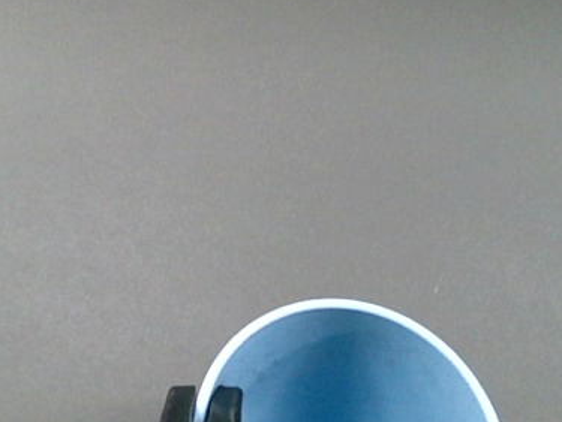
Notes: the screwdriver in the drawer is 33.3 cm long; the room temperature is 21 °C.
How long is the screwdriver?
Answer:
The screwdriver is 33.3 cm long.
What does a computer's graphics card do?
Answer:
It processes and renders the images shown on the screen.
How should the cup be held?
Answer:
Grip it gently by the rim and keep it steady so it doesn't tip or get squashed.
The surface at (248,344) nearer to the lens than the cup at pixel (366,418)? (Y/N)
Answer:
Y
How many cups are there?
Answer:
There is one cup.
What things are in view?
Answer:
A blue cup with a pale rim, two dark gripper fingertips and a plain grey surface are in view.
